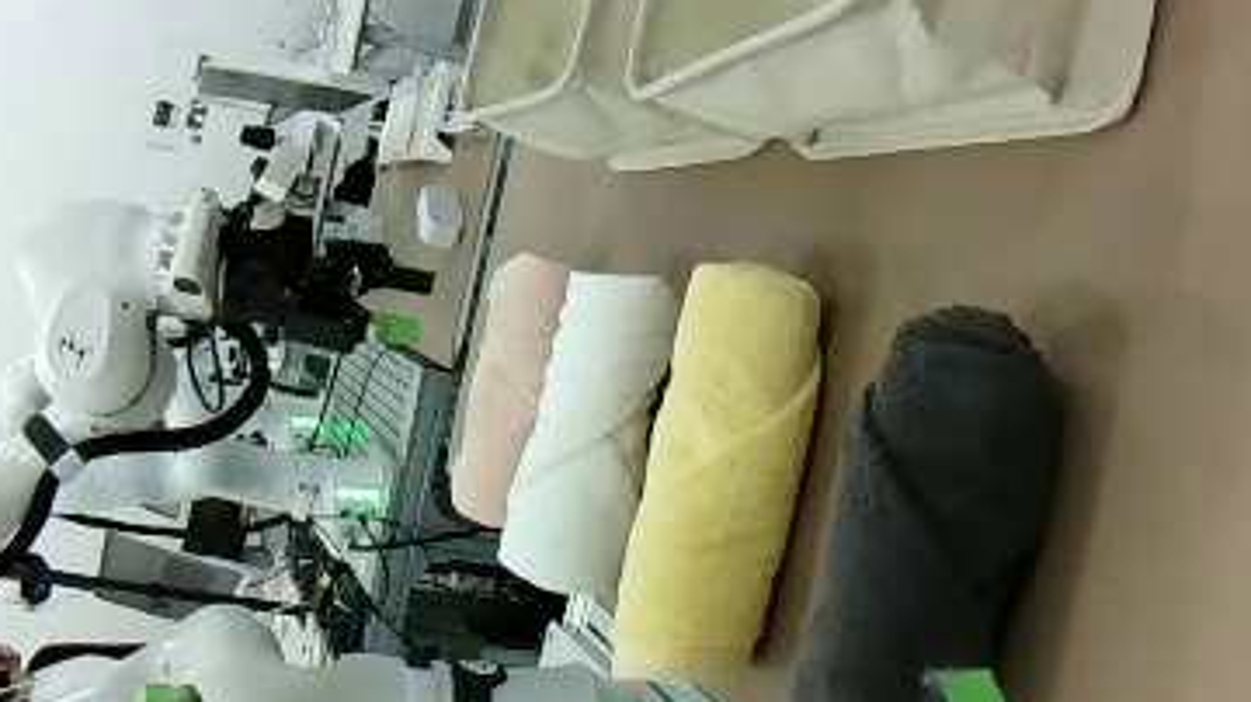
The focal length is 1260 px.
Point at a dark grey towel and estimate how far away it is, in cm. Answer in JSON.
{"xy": [950, 467], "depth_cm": 45.6}
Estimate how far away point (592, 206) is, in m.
1.047
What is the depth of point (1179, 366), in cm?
42.7
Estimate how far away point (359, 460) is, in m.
2.359
